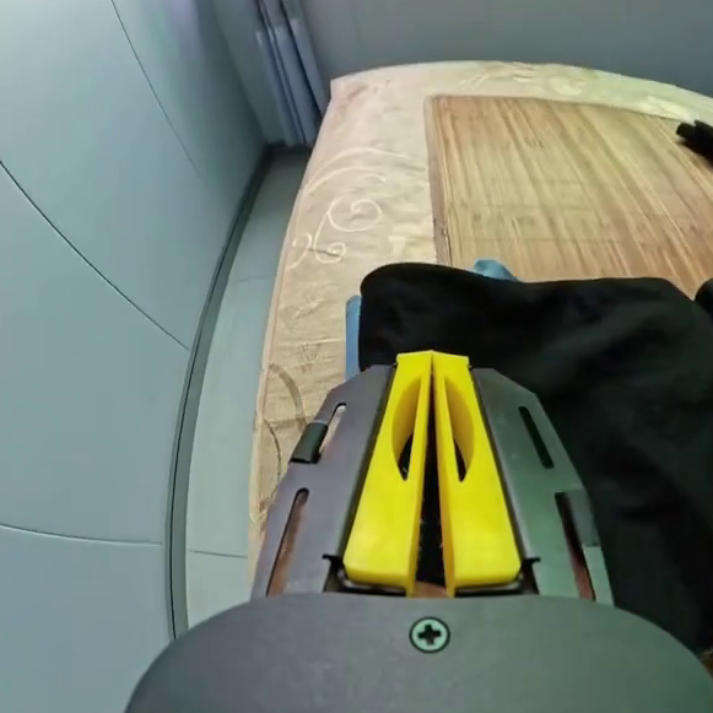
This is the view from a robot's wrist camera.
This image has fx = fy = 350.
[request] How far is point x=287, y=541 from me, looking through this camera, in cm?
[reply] Roughly 7.0 centimetres
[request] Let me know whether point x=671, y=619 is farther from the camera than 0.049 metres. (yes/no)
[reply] Yes
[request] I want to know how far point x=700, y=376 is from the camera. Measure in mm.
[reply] Roughly 155 millimetres
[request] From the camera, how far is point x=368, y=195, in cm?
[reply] Roughly 43.0 centimetres
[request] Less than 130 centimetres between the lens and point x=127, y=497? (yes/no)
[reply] Yes
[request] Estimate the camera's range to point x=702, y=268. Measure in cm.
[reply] Roughly 29.6 centimetres
